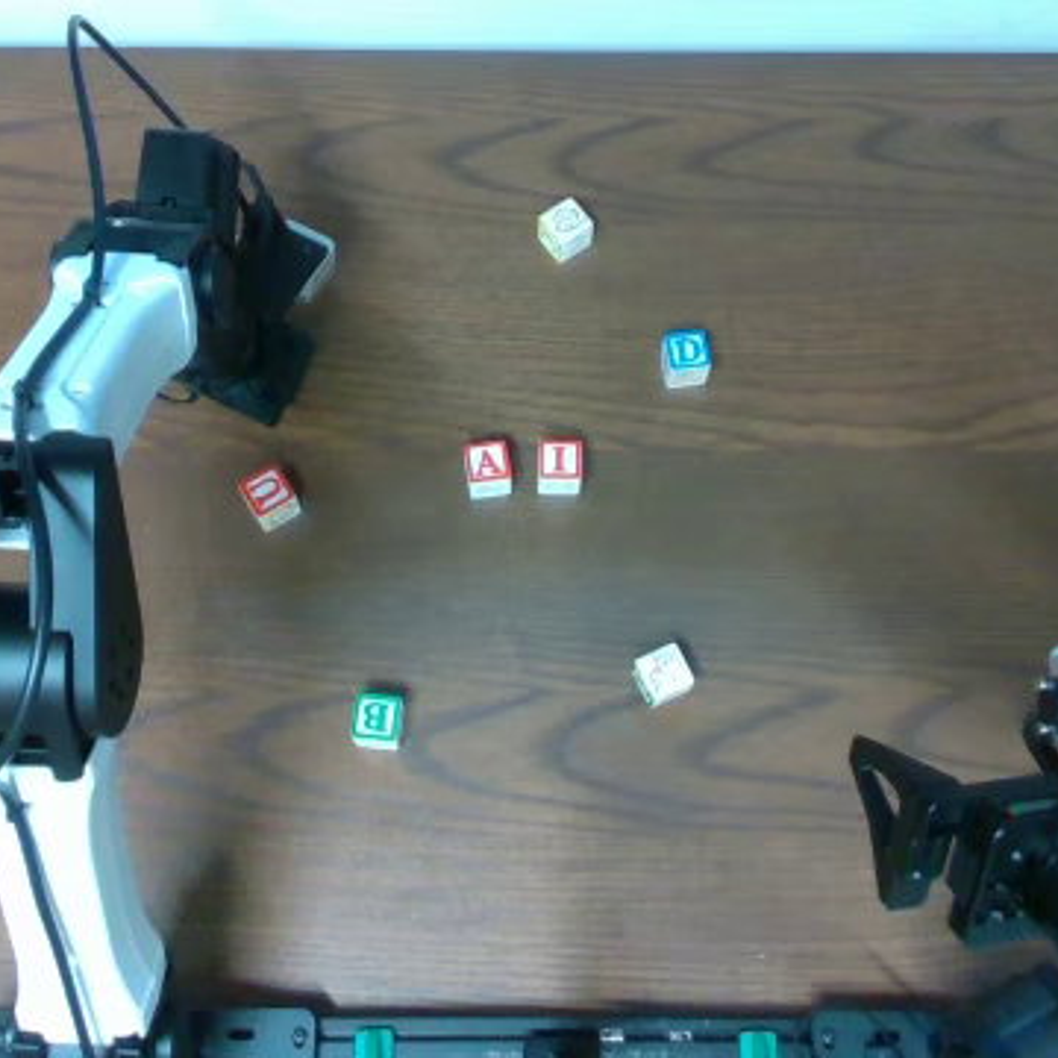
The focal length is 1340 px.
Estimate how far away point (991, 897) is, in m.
0.558
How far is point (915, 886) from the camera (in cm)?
58.1
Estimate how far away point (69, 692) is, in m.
0.533
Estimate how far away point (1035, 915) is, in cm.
55.6
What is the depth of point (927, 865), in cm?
56.7
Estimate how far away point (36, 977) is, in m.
0.640
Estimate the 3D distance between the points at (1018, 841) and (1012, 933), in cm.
5.3
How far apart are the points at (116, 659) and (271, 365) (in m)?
0.357
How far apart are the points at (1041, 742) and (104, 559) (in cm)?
44.7
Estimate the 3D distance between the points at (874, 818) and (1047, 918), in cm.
8.8
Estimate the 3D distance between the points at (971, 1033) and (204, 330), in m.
0.545
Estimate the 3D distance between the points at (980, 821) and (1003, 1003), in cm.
20.9
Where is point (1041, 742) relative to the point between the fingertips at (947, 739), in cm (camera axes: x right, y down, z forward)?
4.8, 0.2, 0.6
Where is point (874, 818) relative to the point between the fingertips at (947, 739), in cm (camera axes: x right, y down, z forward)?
-4.6, 3.0, -4.0
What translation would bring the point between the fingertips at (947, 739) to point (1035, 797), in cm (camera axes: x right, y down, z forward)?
0.7, 1.0, -9.5
